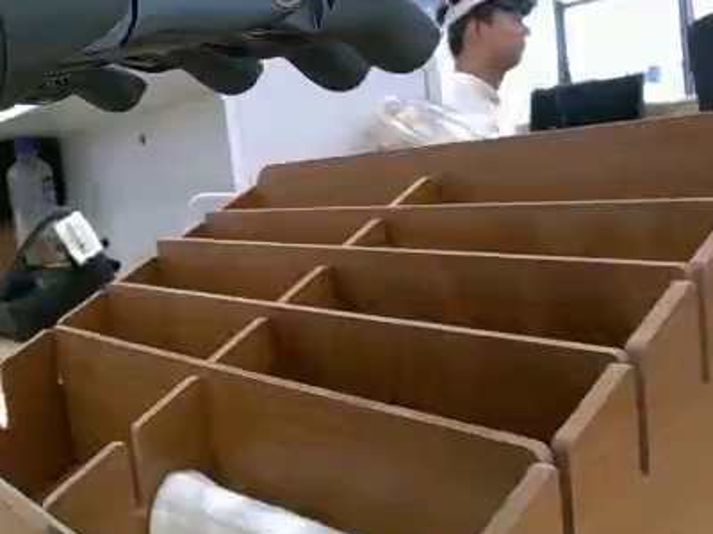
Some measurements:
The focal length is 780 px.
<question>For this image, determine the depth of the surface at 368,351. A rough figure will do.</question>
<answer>~19cm</answer>
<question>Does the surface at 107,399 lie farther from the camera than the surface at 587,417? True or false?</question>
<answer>true</answer>
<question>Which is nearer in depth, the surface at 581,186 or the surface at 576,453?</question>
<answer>the surface at 576,453</answer>
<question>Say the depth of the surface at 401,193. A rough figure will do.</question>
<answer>~26cm</answer>
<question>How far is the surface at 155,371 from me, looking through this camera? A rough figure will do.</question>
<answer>~21cm</answer>
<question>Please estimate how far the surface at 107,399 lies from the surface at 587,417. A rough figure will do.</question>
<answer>~16cm</answer>
